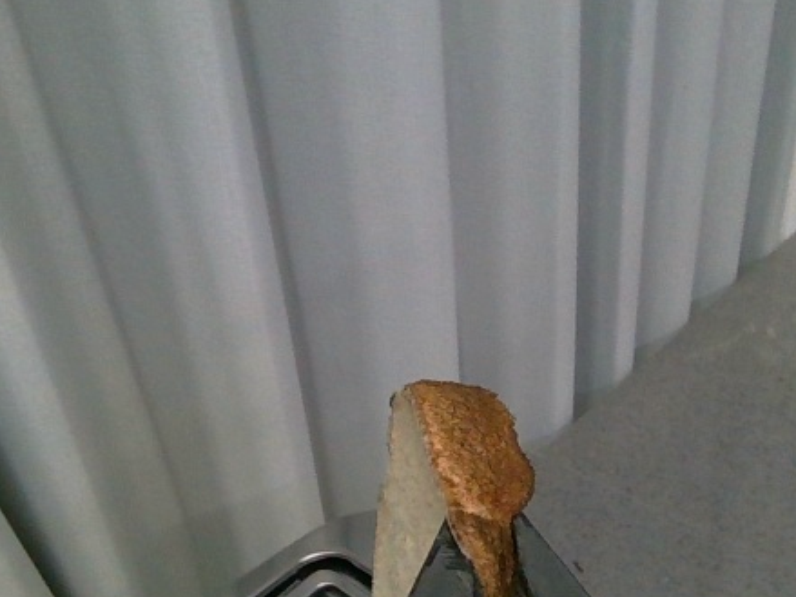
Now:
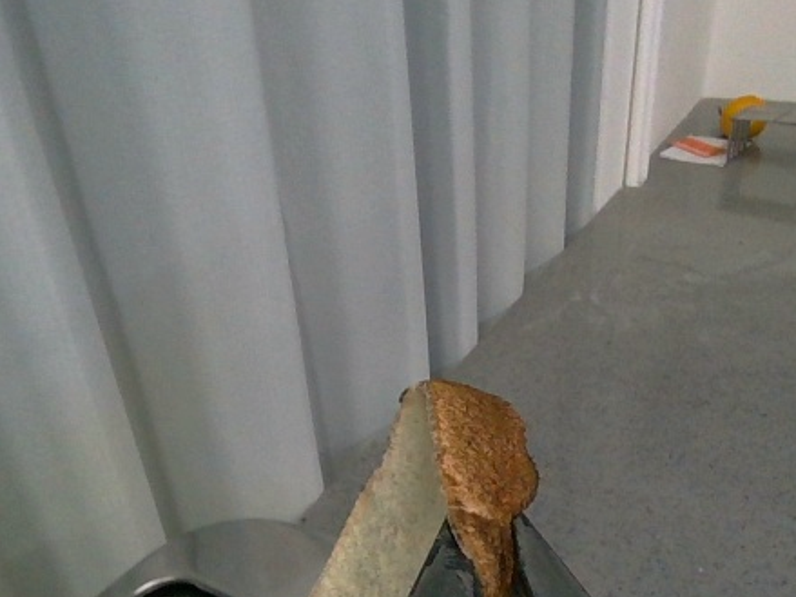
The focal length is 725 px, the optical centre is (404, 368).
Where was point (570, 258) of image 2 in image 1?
[747, 287]
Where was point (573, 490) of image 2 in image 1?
[723, 528]
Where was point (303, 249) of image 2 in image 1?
[475, 263]
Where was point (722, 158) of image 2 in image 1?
out of view
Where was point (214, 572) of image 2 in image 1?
[368, 553]
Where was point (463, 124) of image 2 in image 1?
[645, 148]
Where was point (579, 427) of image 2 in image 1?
[737, 464]
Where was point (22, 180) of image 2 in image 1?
[241, 194]
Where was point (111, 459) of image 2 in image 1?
[287, 441]
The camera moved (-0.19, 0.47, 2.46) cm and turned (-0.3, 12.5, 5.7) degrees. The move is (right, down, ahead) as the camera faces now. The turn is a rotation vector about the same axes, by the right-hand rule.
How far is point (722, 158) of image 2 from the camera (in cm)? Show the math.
In image 1: out of view, so can't triangulate
Estimated depth ≈ 107.8 cm
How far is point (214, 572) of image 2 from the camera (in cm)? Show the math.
In image 1: (368, 553)
Lens distortion: small
With the camera's turn undone = (368, 553) rotated by (0.3, -12.5, -5.7) degrees = (225, 566)
Shift in x = 225 - 214 = 11 px
Pixels from centre = 225 - 404 = -179 px
Depth = (focal length * move right - pixels from centre * move ahead) / shift = (725 * (-0.19) - (-179) * 2.46) / 11 = (-137.75 - (-440.34)) / 11 = 302.59 / 11 = 27.5 cm
